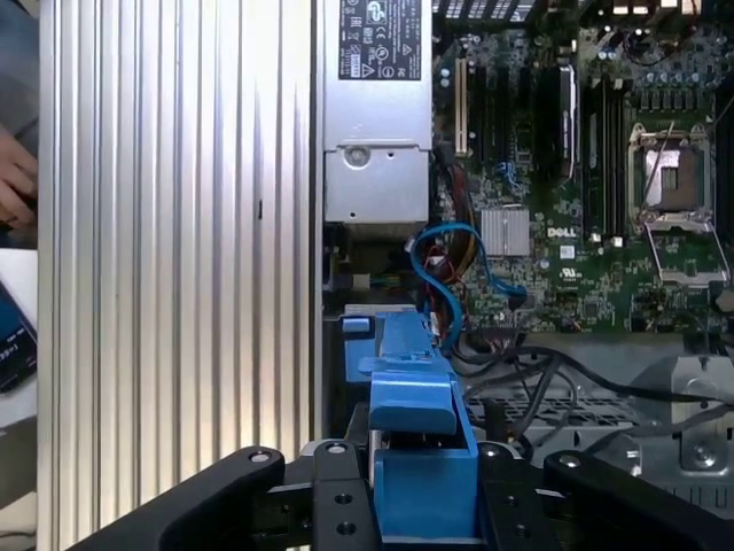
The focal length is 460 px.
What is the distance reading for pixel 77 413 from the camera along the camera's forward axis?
1.440ft

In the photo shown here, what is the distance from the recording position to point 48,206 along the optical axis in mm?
438

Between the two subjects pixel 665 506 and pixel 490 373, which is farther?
pixel 490 373

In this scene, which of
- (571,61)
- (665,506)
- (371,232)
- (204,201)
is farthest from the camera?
(204,201)

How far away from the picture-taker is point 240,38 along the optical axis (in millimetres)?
445

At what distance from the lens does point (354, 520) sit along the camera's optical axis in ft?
0.267

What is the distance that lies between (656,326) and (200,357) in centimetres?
43.1

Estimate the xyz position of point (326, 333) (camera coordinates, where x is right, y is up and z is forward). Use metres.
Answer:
(-0.025, -0.033, 0.289)

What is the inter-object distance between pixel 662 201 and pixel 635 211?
0.026m

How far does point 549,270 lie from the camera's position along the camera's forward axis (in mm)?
419

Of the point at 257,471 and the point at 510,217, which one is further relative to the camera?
the point at 510,217

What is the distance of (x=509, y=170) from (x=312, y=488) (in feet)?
1.225

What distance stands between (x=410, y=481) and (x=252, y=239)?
0.370 meters

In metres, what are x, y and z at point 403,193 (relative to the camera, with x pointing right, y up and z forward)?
(0.022, 0.053, 0.274)

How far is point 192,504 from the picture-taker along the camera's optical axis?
0.086m

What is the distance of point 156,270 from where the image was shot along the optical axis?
43.9 cm

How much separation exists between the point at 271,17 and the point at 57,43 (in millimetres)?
214

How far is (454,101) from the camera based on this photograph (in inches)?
16.22

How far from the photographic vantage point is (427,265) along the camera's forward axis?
1.225 ft

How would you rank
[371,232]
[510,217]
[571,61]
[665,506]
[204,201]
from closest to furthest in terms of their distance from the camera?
1. [665,506]
2. [371,232]
3. [571,61]
4. [510,217]
5. [204,201]

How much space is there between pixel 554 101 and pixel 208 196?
0.321m

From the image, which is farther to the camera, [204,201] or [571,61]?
[204,201]

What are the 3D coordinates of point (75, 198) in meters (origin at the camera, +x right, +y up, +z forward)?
(-0.285, 0.082, 0.440)
